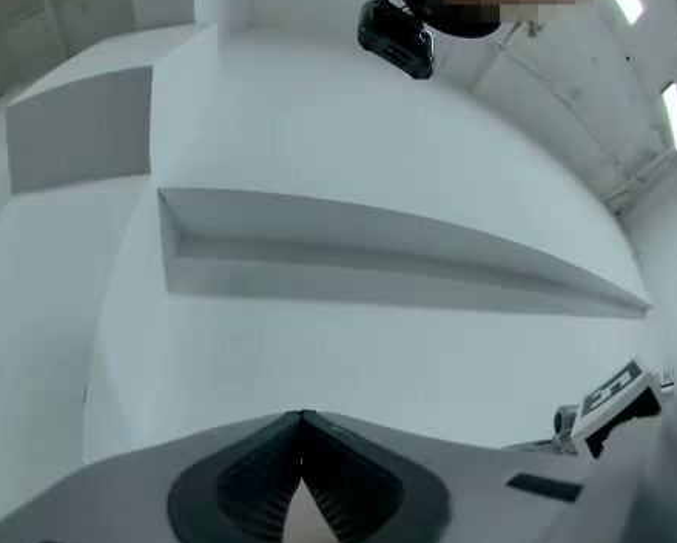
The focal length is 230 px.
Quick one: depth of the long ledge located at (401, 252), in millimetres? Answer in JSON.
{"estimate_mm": 633}
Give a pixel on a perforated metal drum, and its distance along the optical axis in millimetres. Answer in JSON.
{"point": null, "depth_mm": null}
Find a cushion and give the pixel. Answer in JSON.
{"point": null}
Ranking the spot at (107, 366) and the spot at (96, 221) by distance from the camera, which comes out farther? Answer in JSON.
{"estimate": "spot at (96, 221)"}
